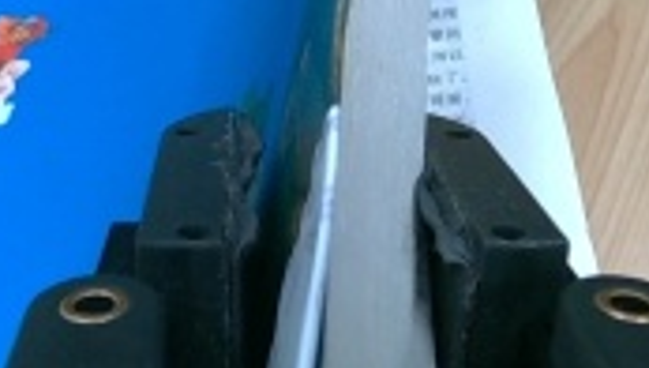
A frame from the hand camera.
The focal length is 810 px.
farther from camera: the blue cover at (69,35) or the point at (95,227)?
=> the blue cover at (69,35)
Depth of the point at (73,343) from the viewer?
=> approx. 2.7in
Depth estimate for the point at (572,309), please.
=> approx. 3.0in
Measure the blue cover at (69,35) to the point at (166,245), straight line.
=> approx. 4.6in
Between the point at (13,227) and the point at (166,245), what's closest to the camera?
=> the point at (166,245)
